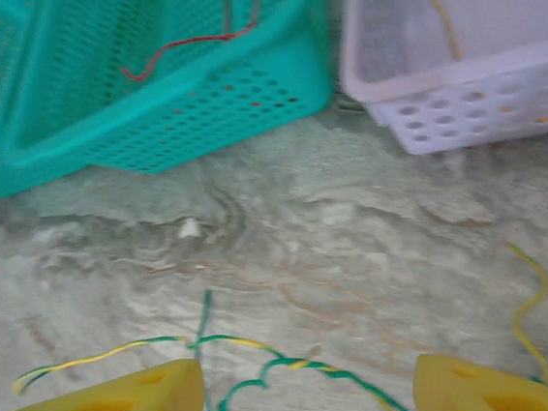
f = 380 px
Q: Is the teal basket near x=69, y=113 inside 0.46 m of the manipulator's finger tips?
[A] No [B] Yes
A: [B]
